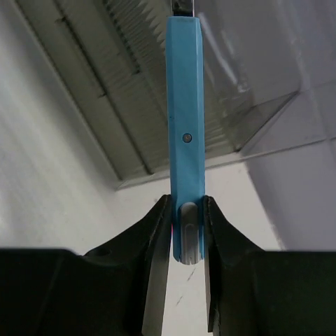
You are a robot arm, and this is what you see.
**How big is the light blue stick at x=185, y=119 along its longest side? I need it in inches. Digits only.**
4.8

**The light blue stick at x=185, y=119 is how far from the camera? I need it in inches. Digits only.**
5.2

**The light blue stick at x=185, y=119 less wide than 1.3 inches?**
yes

